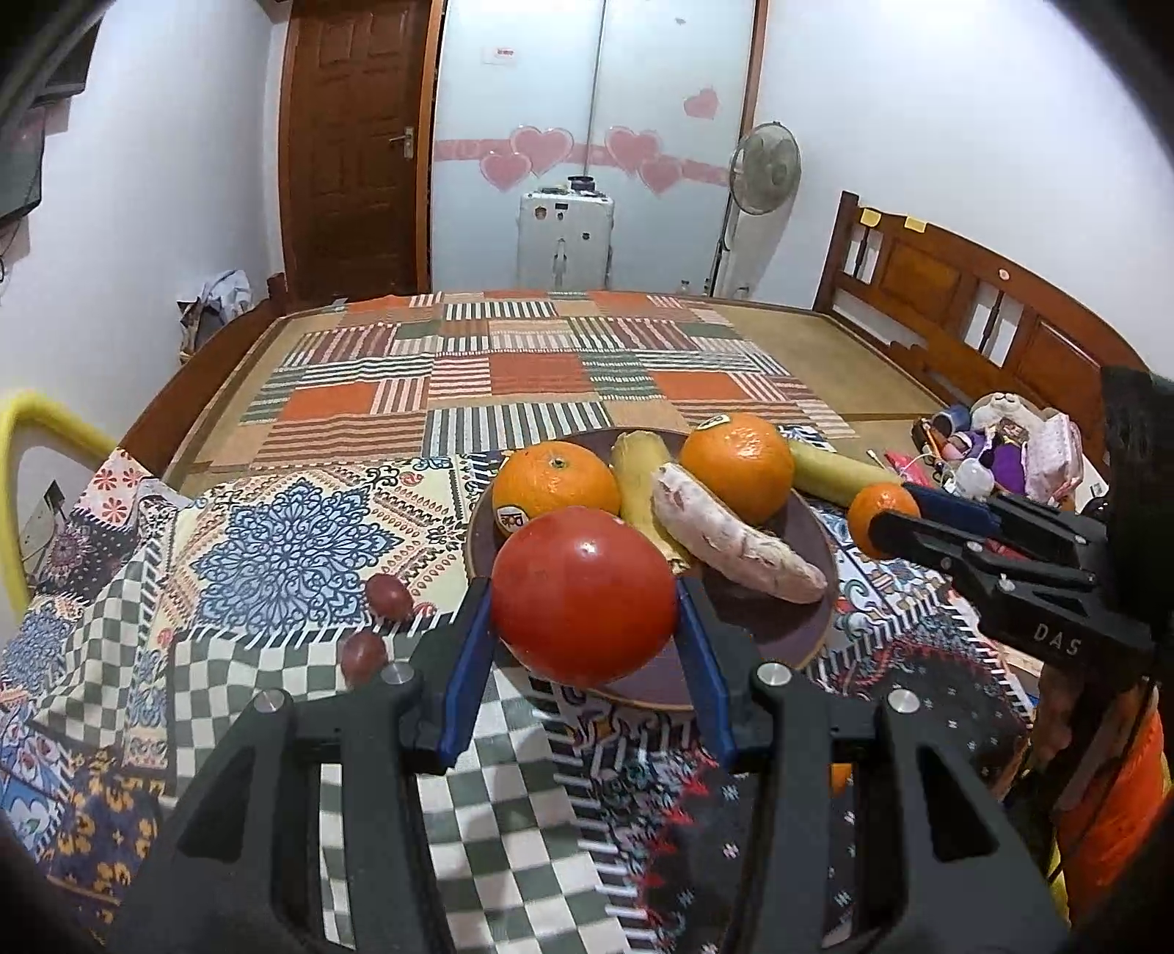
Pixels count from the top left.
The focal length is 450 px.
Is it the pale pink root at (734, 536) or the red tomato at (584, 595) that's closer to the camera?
the red tomato

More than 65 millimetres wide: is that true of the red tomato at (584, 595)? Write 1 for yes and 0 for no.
0

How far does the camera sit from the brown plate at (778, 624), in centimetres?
19.7 centimetres

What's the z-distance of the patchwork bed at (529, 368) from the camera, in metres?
0.840 metres

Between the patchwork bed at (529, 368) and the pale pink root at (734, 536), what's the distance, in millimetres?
721 millimetres

